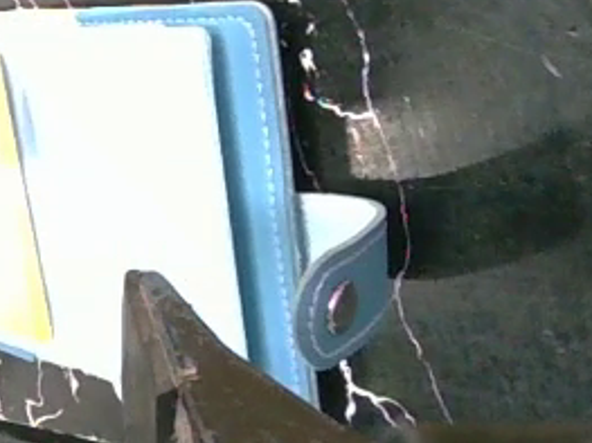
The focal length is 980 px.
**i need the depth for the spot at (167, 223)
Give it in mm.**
227

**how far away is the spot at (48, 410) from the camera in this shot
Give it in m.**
0.299

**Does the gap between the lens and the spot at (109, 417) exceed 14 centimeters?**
yes

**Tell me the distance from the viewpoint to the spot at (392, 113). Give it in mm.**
197

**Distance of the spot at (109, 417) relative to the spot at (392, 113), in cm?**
13.6

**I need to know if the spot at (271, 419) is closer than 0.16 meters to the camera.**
yes

